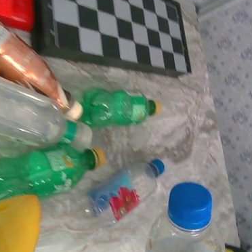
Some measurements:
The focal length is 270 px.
- I need the distance from the fingertips to the black-and-white checkerboard at [115, 14]. (Unit: cm)
- 43cm
- Along the viewing direction, how far away is the red block at [7, 0]? (Unit: cm)
- 34cm
- Tell me the sideways offset of the red block at [7, 0] relative to the end effector. (Unit: cm)
- Left 18cm
- Do the fingers need to come up or go down in the wrist cam's view to aim at the red block at [7, 0]?
- Up
